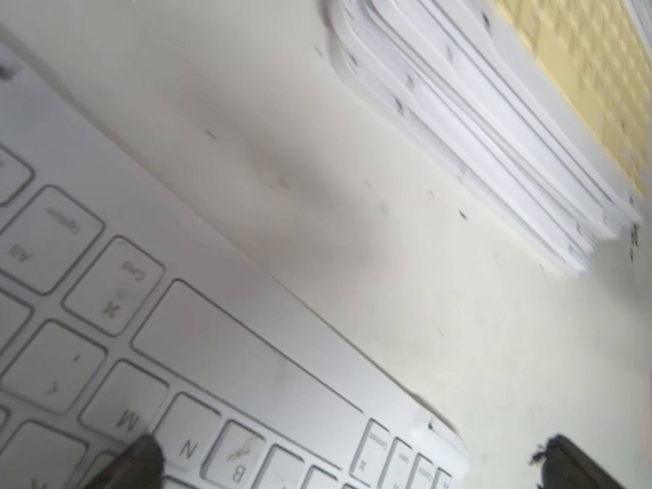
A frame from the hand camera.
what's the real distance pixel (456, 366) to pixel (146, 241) Approximately 5.0 inches.
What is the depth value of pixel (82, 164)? It's about 3.4 inches away.
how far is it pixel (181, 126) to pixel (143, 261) Estimated: 1.2 inches.
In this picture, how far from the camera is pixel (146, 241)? Somewhere near 3.6 inches.
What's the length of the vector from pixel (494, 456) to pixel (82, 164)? Approximately 7.6 inches.
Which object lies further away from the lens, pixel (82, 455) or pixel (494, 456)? My answer is pixel (494, 456).
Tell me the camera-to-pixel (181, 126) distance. That's 3.8 inches.
